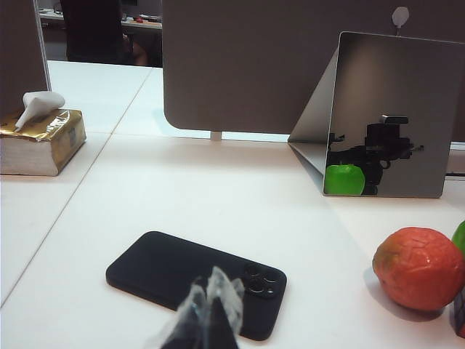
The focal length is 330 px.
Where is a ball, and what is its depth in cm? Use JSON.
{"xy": [419, 268], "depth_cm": 28.0}
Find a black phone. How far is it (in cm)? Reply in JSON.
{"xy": [168, 273], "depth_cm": 31.3}
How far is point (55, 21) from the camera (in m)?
2.63
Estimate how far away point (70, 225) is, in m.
0.38
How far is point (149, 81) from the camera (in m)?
1.04
